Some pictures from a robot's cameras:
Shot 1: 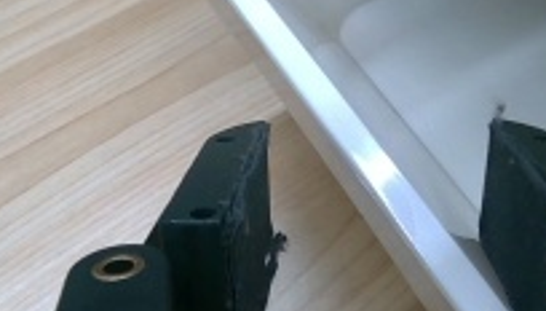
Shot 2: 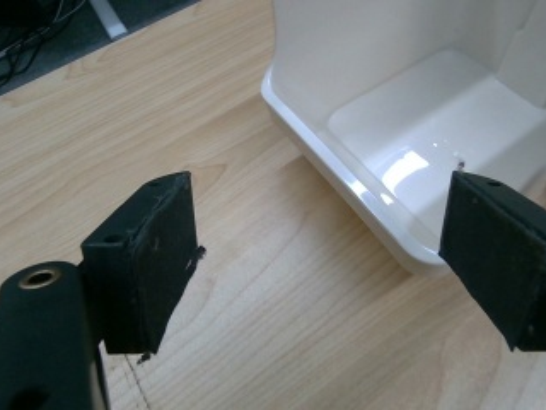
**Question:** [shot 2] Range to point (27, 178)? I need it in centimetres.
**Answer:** About 26.3 centimetres.

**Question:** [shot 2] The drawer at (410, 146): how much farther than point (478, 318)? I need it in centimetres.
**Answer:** About 5.7 centimetres.

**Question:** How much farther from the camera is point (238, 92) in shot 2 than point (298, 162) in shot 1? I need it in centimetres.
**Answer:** 10.6 centimetres.

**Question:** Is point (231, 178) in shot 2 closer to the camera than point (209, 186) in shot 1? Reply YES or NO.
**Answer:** NO.

